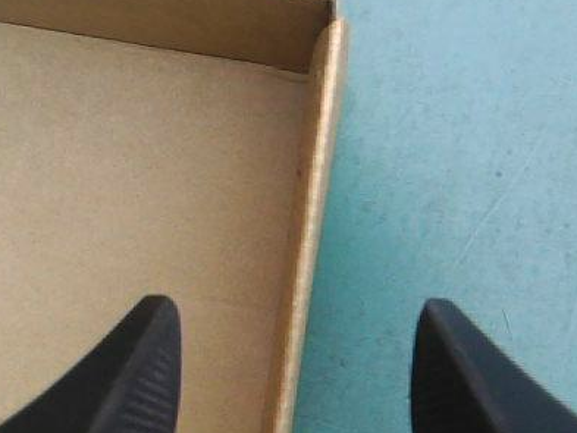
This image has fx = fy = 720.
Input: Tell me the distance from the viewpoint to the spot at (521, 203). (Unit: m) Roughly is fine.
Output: ~0.27 m
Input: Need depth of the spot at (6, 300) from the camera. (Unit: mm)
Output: ~281 mm
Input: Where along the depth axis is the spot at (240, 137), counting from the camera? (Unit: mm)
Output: ~273 mm
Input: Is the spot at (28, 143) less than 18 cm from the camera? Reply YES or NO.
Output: NO
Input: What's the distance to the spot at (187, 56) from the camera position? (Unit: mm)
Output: ~272 mm
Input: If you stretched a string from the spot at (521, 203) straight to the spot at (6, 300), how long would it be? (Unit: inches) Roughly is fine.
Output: ~8 in
